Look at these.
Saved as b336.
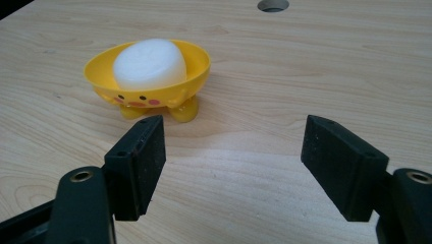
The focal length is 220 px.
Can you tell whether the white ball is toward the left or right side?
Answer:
Left
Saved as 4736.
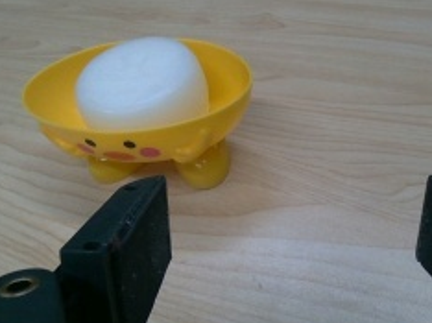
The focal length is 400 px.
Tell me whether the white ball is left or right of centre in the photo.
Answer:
Left
